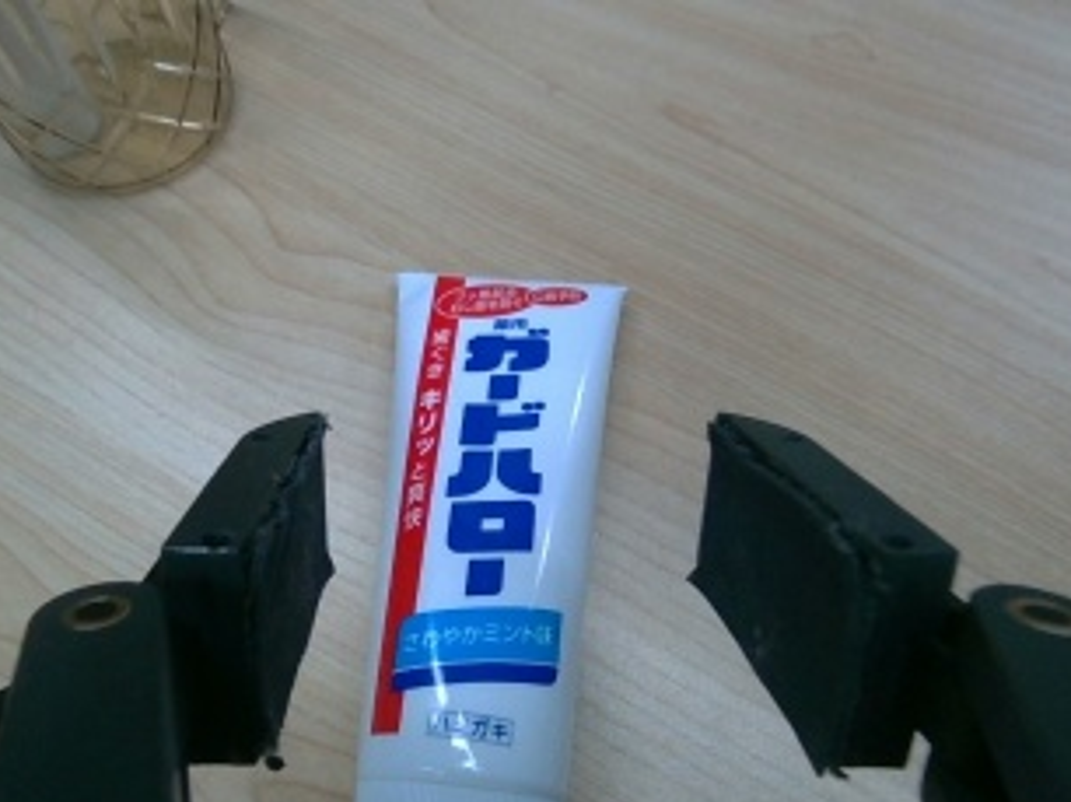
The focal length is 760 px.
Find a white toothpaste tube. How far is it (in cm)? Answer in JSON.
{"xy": [505, 341], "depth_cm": 18.5}
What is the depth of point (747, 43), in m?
0.253
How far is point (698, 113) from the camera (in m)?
0.240
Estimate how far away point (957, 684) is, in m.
0.066
